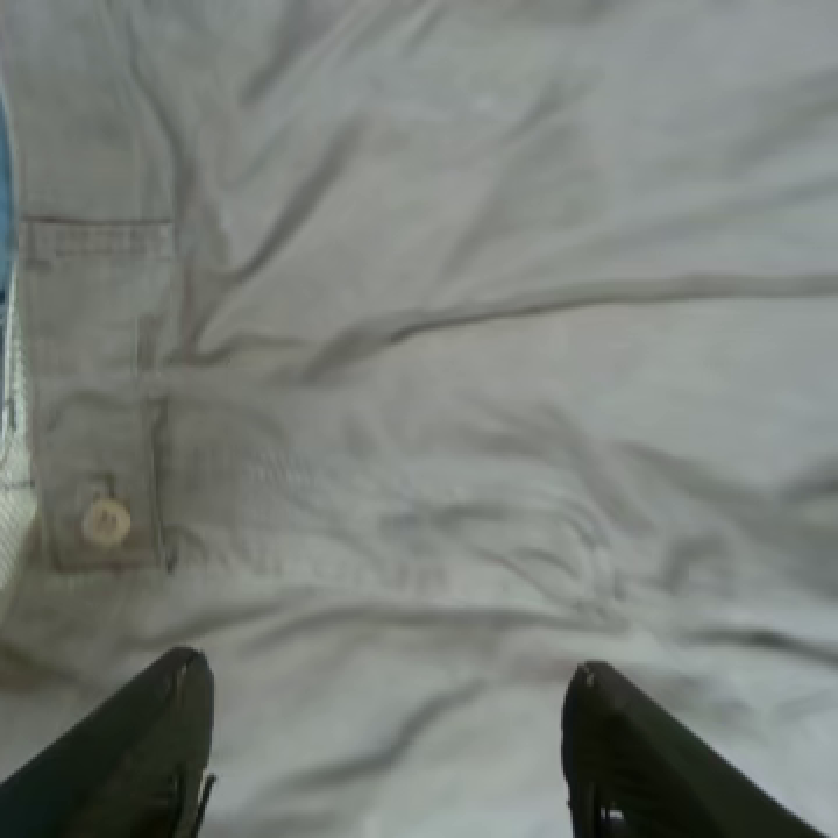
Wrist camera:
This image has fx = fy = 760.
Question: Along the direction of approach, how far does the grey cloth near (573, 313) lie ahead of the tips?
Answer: approximately 20.7 cm

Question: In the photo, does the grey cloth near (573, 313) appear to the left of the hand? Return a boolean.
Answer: false

